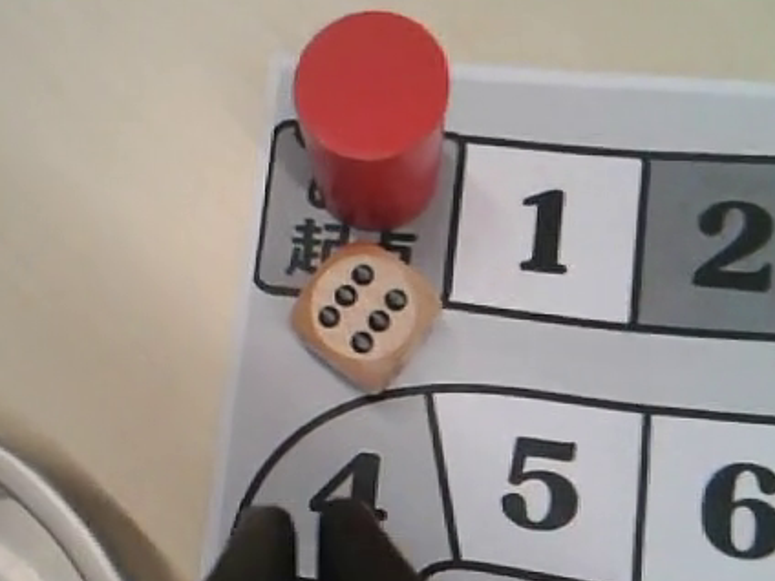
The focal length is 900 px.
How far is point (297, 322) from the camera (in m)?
0.22
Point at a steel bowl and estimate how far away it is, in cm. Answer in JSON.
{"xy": [17, 461], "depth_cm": 20.5}
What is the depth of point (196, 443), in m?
0.24
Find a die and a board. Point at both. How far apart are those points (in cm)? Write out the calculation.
Die: at (362, 315), depth ≈ 21.4 cm
Board: at (764, 342), depth ≈ 23.0 cm
Offset in the image plane ≈ 10.3 cm
Depth offset = 23.0 − 21.4 = 1.6 cm
Distance = √(offset in the image plane² + depth offset²) = √(10.3² + 1.6²) = 10.4 cm
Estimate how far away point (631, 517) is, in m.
0.23
